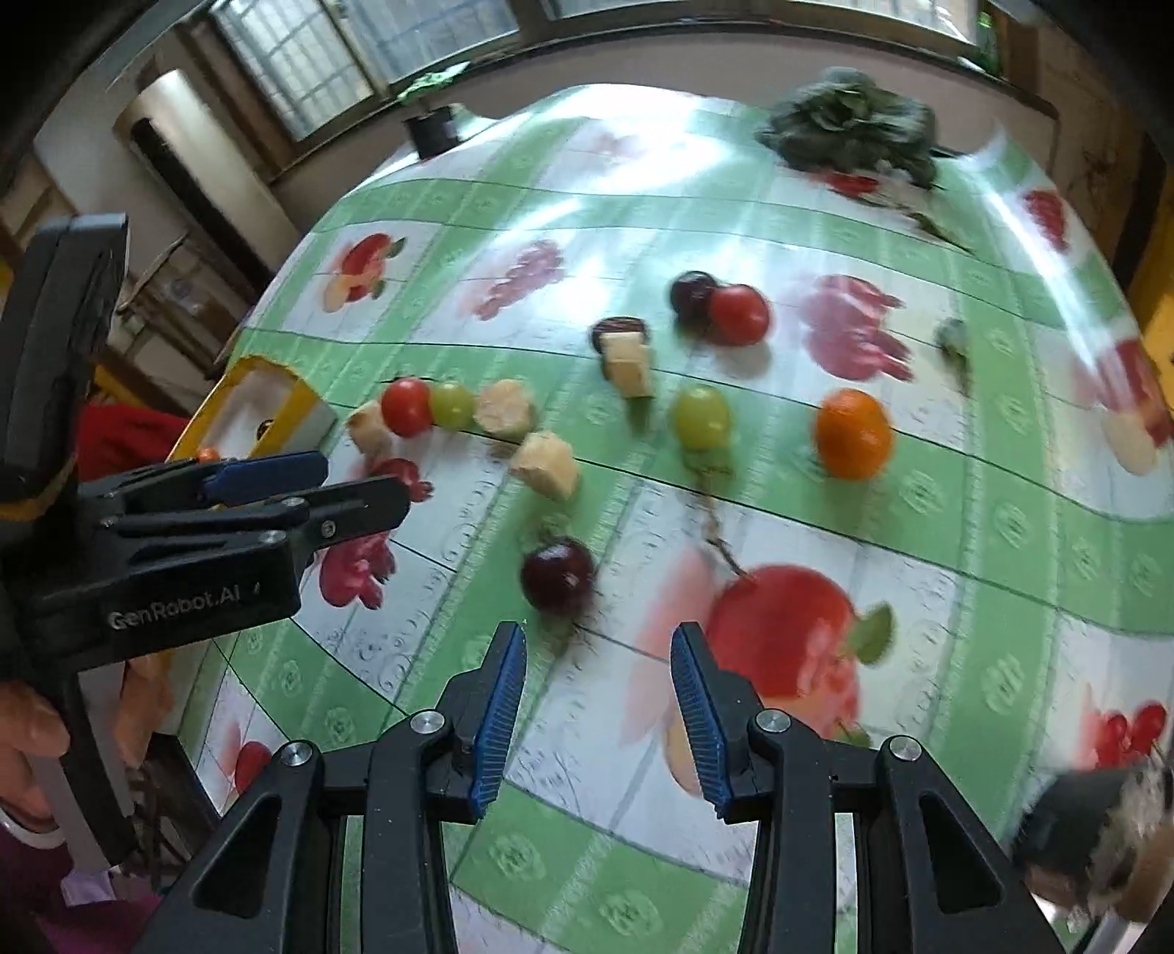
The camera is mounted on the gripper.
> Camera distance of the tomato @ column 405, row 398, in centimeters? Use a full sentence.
The depth of the tomato @ column 405, row 398 is 22.1 cm.
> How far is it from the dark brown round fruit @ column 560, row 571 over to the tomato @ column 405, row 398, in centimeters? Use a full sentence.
The 3D distance between the dark brown round fruit @ column 560, row 571 and the tomato @ column 405, row 398 comes to 13.5 cm.
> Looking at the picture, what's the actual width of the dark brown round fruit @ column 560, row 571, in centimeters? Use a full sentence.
To fit around the dark brown round fruit @ column 560, row 571, the fingers should spread 2.7 cm.
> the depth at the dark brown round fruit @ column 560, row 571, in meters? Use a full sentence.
Measured from the camera, the dark brown round fruit @ column 560, row 571 is 0.161 m away.
